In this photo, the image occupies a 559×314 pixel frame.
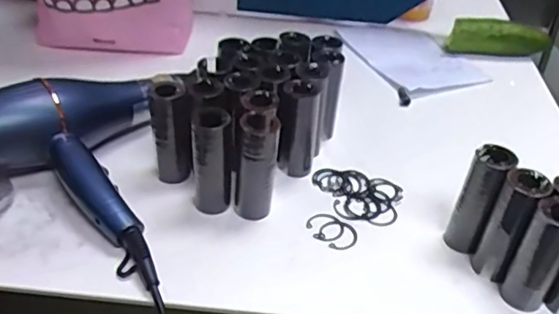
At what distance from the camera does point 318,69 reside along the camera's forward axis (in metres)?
0.615

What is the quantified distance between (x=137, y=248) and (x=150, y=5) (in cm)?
38.3

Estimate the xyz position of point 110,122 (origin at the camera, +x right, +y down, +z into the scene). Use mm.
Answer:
(-182, -37, 632)

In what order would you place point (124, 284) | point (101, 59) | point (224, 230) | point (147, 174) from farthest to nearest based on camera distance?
point (101, 59) > point (147, 174) > point (224, 230) > point (124, 284)

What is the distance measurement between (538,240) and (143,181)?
0.378 metres

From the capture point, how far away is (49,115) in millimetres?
570

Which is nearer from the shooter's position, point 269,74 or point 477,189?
point 477,189

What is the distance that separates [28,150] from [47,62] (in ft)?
1.041

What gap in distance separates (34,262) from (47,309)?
2.396 ft

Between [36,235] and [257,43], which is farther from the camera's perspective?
[257,43]

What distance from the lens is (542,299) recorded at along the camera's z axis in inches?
19.58

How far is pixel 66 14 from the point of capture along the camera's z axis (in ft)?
2.413

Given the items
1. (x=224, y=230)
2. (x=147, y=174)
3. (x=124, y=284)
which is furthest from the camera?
(x=147, y=174)

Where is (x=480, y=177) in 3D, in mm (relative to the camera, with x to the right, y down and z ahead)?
(173, 17, 506)

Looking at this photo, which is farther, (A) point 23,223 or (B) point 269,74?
(B) point 269,74

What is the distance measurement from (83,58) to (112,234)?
389 mm

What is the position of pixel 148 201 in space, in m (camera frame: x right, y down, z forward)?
(-0.128, 0.044, 0.574)

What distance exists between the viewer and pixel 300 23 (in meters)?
0.930

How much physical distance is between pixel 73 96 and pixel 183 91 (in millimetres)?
138

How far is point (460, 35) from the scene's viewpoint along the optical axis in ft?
2.775

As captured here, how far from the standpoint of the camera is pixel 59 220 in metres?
0.532

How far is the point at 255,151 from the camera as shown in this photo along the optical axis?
1.697 feet

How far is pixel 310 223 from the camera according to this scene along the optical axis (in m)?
0.562
